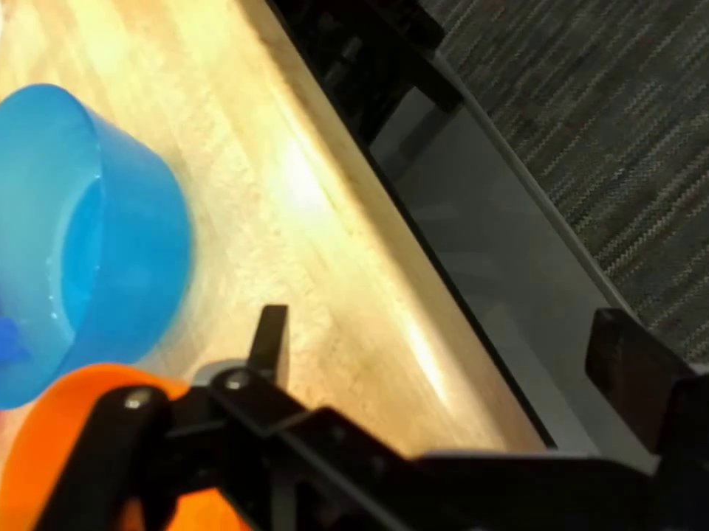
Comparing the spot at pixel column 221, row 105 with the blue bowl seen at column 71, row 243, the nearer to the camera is the spot at pixel column 221, row 105.
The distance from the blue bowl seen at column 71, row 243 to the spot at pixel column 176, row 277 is 3.2 inches.
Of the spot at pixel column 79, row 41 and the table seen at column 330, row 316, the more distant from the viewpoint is the spot at pixel column 79, row 41.
